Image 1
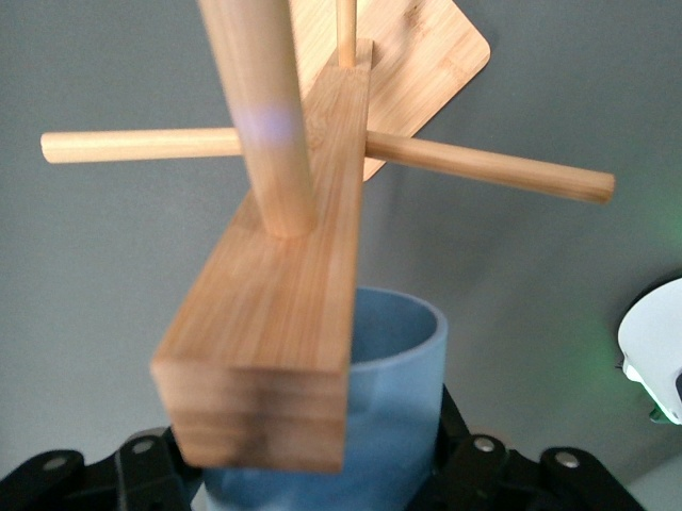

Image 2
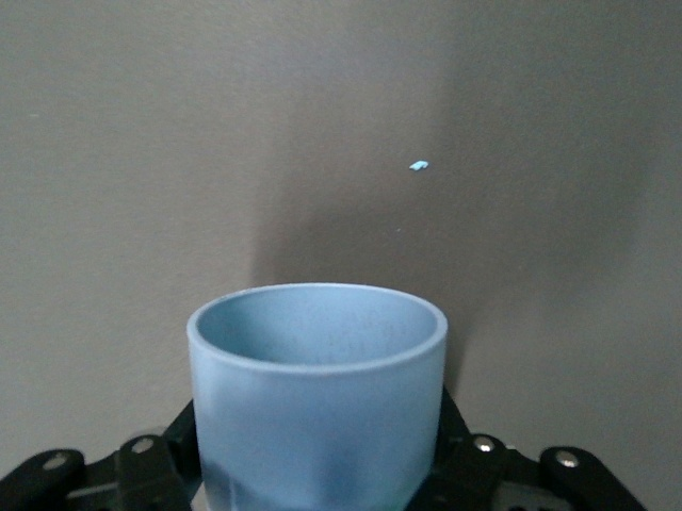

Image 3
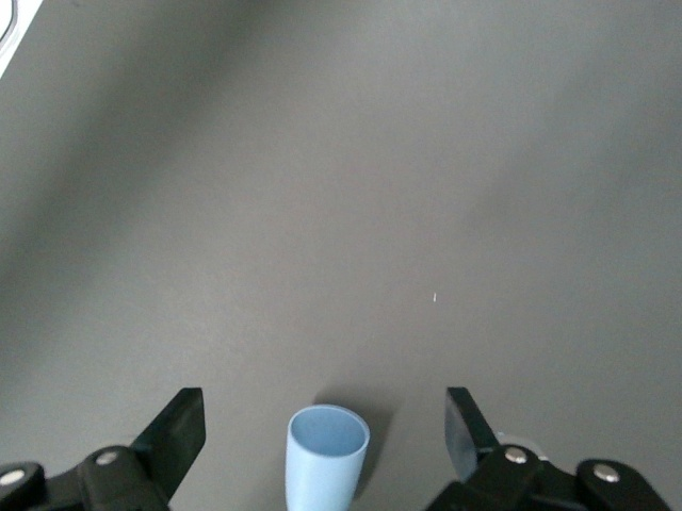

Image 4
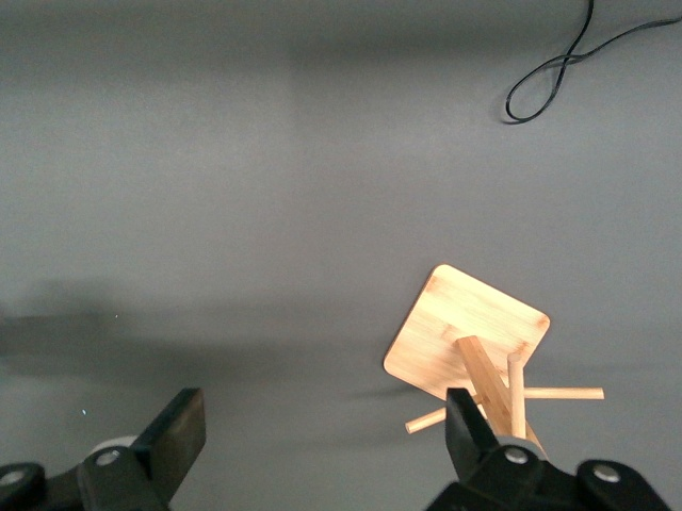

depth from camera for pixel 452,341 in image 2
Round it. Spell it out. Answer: Nineteen centimetres
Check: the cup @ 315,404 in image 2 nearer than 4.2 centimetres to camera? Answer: No
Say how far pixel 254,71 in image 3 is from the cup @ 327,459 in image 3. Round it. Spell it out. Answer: Thirty-seven centimetres
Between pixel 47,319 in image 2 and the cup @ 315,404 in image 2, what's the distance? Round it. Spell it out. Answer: Seventeen centimetres
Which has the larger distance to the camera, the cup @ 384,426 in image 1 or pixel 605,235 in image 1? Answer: Pixel 605,235 in image 1
